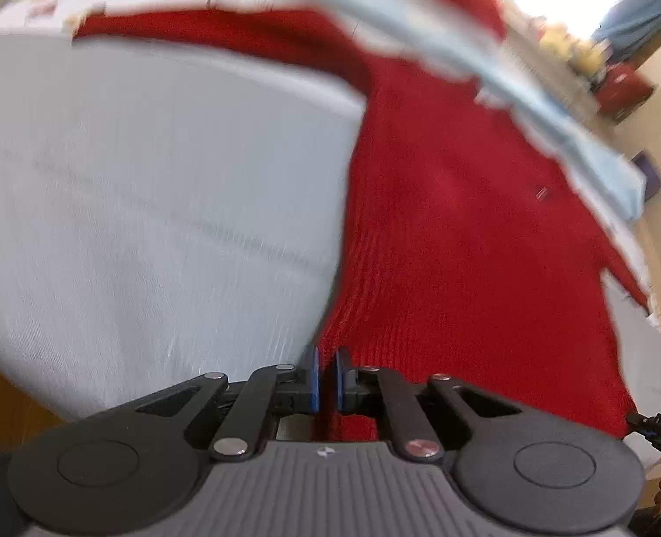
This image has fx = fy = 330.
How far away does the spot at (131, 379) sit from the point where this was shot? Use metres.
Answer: 0.142 metres.
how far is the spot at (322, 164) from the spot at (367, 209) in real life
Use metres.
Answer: 0.057 metres.
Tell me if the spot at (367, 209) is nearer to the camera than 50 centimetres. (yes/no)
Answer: Yes.
